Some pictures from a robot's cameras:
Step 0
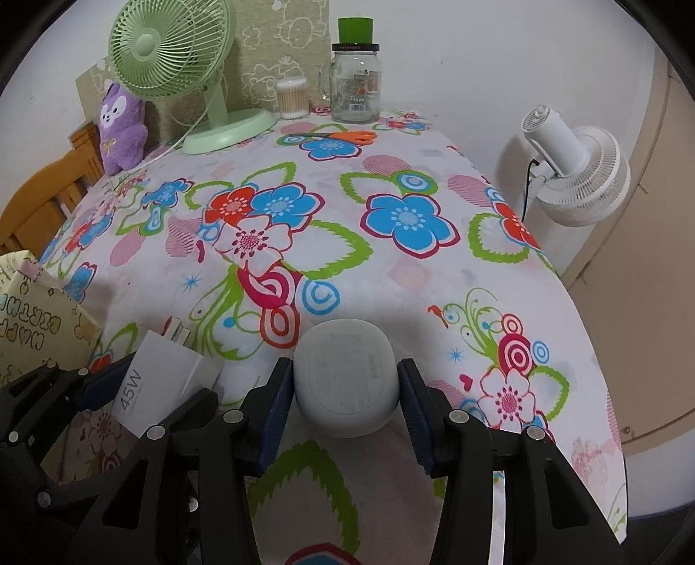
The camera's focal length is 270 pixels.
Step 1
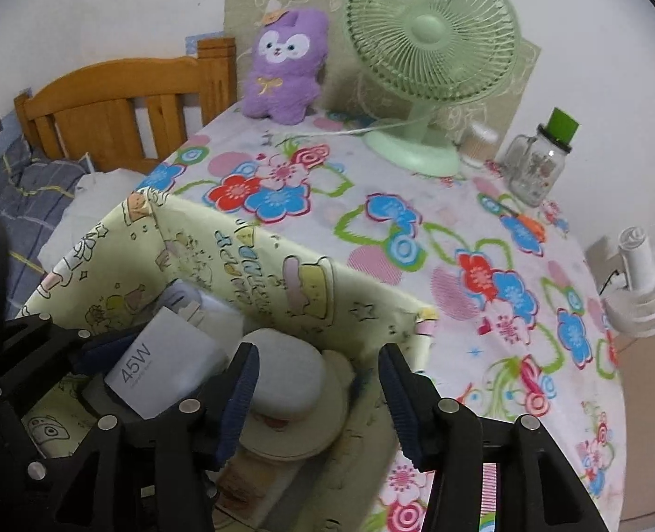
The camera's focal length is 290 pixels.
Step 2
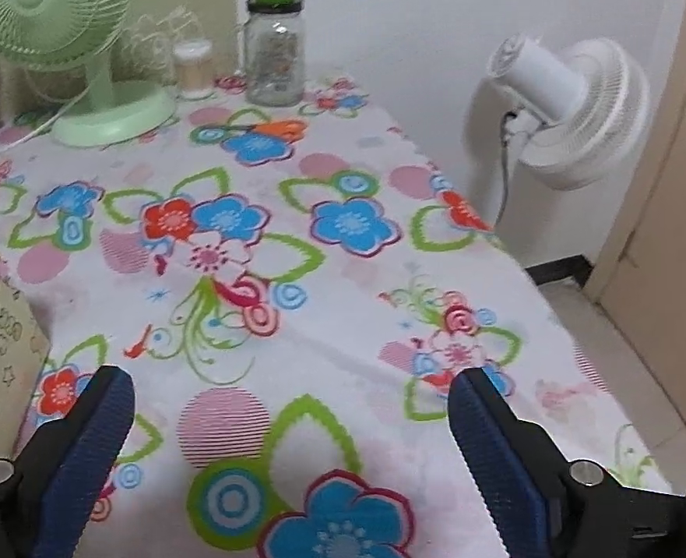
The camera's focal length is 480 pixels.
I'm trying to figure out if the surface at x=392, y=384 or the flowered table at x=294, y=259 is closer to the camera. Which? the surface at x=392, y=384
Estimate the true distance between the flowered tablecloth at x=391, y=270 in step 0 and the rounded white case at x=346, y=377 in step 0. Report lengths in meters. 0.096 metres
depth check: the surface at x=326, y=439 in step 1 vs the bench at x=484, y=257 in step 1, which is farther the bench at x=484, y=257 in step 1
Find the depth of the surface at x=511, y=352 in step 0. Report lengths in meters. 0.141 metres
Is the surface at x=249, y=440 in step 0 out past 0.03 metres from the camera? yes
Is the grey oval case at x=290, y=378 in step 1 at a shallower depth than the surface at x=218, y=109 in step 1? yes
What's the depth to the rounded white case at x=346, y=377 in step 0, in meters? 0.104 metres
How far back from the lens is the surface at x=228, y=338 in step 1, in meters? 0.171 metres
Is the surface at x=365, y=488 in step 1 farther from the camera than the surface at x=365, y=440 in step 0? no
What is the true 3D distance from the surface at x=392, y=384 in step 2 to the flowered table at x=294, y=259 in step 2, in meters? 0.136 metres
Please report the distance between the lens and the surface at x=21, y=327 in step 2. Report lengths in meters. 0.258 metres
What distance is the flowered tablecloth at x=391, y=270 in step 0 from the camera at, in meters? 0.179 metres
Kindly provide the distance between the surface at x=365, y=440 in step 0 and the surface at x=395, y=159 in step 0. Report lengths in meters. 0.286 metres
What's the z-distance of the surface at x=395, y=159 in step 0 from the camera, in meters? 0.279 metres
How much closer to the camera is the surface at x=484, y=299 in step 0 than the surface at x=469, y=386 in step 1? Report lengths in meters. 0.041 metres
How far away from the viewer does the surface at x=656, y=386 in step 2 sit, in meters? 1.198 metres
